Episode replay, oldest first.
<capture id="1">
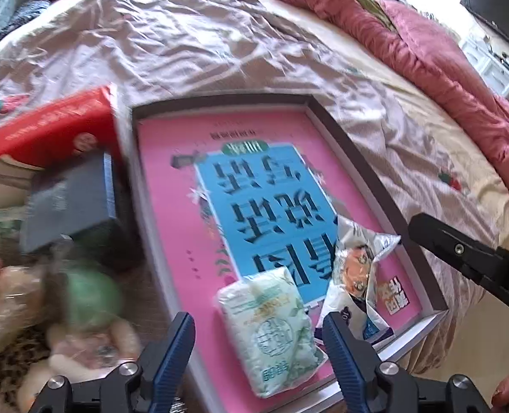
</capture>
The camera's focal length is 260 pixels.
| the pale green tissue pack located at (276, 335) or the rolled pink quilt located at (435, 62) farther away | The rolled pink quilt |
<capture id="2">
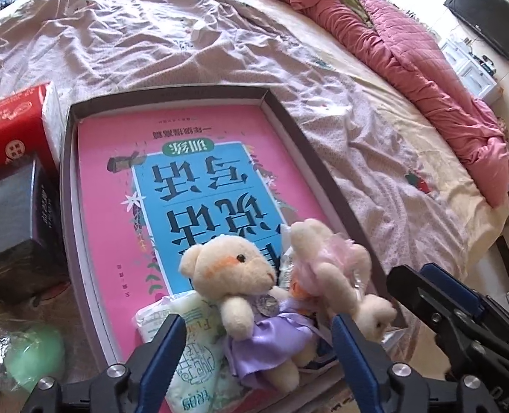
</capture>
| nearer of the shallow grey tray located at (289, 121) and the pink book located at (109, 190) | The pink book |
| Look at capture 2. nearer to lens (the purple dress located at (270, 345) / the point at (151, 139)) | The purple dress located at (270, 345) |
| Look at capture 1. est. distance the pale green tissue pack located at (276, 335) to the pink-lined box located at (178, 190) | 14.6 centimeters |
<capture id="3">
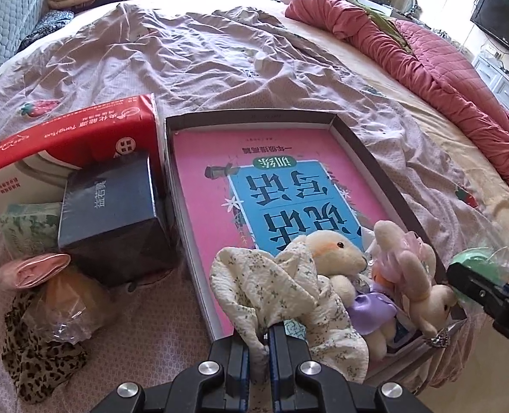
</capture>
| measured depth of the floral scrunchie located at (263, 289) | 10.2 centimeters |
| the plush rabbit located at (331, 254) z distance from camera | 16.1 centimeters |
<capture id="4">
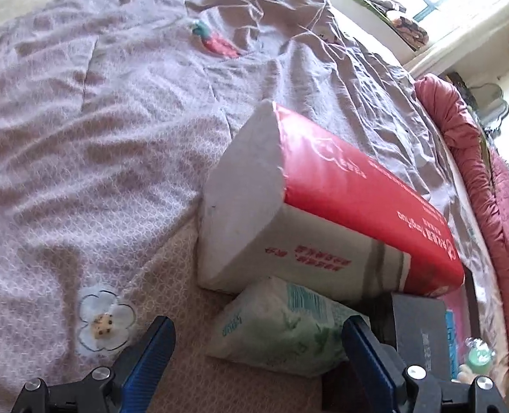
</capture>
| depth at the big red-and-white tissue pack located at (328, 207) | 8.9 centimeters |
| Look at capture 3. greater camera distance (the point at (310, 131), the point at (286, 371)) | The point at (310, 131) |
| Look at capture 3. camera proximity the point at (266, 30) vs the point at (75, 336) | The point at (75, 336) |
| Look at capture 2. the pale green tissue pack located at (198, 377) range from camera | 12.3 centimeters |
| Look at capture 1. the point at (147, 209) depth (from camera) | 20.3 centimeters |
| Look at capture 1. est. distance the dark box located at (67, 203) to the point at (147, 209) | 7.2 centimeters |
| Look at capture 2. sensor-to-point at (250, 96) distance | 29.9 centimeters |
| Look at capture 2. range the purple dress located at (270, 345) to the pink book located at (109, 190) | 17.1 centimeters |
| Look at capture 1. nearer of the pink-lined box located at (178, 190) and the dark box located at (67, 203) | The dark box |
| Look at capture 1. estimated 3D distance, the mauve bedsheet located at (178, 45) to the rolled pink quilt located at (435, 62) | 69.4 centimeters |
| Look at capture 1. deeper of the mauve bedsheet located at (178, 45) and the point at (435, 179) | The mauve bedsheet located at (178, 45) |
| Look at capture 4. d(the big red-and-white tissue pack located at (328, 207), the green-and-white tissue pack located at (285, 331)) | 5.1 centimeters |
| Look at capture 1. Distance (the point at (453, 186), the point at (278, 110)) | 30.4 centimeters |
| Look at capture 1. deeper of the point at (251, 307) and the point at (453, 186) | The point at (453, 186) |
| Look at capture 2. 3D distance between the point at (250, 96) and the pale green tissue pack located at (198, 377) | 29.0 centimeters |
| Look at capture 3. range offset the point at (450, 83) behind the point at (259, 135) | 26.3 centimeters |
